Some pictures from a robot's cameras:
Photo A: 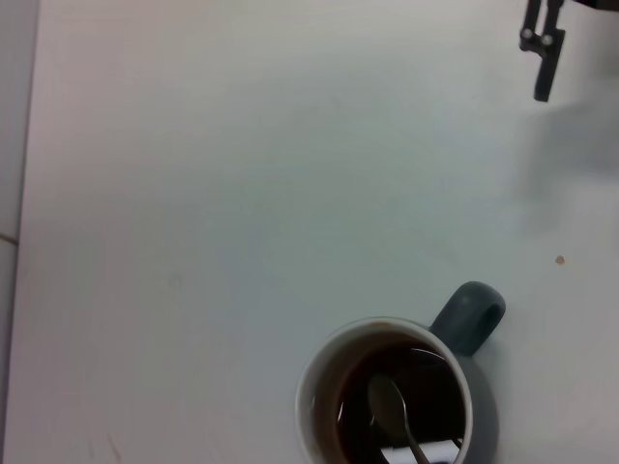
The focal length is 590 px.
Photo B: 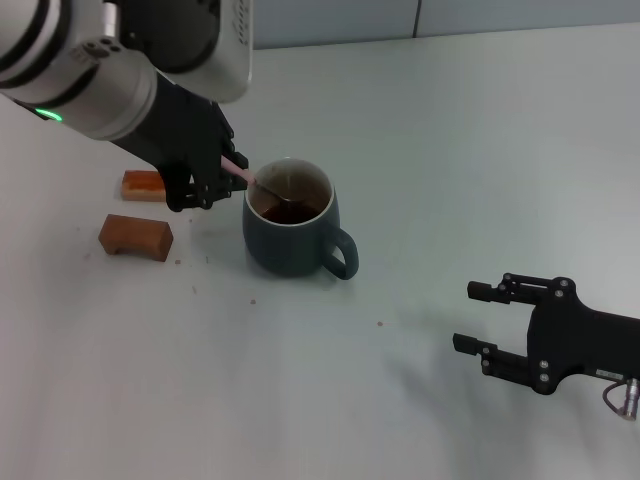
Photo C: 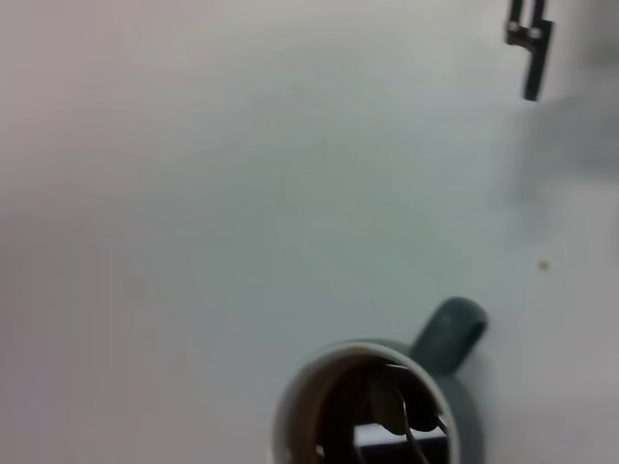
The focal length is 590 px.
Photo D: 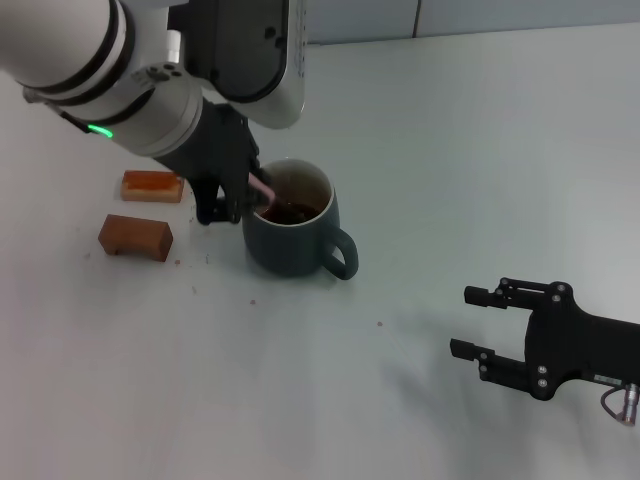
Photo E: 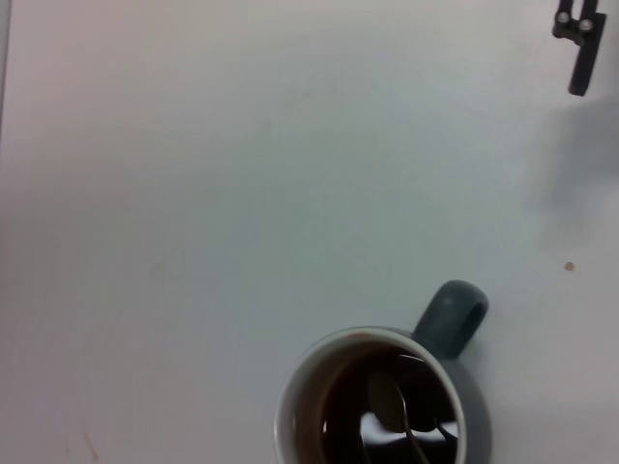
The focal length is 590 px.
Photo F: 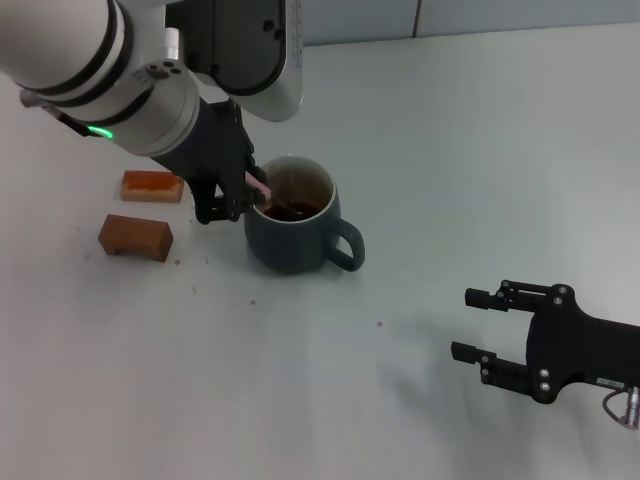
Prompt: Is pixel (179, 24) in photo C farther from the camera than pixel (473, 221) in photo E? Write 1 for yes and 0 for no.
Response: 1

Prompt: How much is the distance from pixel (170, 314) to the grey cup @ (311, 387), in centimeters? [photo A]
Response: 16.1 centimetres.

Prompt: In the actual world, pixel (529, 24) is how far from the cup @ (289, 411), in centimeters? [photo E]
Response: 26.7 centimetres.

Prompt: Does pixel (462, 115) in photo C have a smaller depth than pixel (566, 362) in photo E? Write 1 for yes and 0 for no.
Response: 0

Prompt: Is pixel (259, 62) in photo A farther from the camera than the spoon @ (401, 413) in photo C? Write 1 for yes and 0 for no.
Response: 1

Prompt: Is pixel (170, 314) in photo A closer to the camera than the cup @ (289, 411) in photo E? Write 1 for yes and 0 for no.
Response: 0

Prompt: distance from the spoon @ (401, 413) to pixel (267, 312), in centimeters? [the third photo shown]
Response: 10.2 centimetres.

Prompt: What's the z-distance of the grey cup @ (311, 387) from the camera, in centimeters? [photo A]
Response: 28.3 centimetres.

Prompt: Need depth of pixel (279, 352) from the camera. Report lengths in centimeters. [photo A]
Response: 37.4 centimetres.

